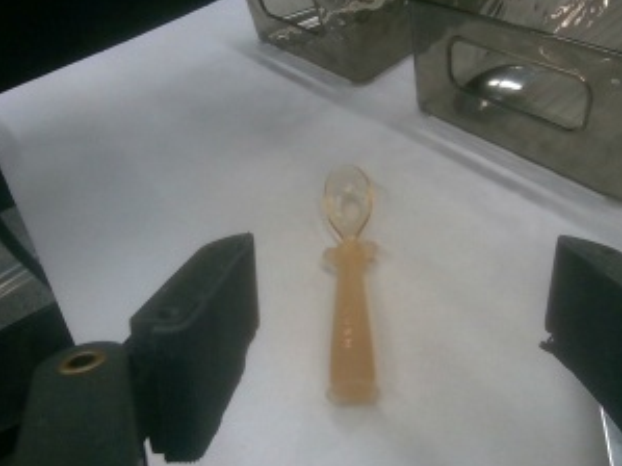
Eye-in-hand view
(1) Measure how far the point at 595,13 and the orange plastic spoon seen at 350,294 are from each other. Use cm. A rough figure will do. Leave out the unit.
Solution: 31
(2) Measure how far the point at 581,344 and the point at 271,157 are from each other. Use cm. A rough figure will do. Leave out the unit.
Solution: 25
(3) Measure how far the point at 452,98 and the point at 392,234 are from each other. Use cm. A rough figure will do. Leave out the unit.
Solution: 10
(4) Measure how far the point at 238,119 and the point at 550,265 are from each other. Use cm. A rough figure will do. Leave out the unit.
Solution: 24
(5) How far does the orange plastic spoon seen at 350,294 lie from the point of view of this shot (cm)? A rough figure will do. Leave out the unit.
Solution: 21
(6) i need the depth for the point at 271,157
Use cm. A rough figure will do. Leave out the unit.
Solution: 31
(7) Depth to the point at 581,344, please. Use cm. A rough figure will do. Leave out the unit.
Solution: 8
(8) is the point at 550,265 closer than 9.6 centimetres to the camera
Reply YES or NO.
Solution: NO.
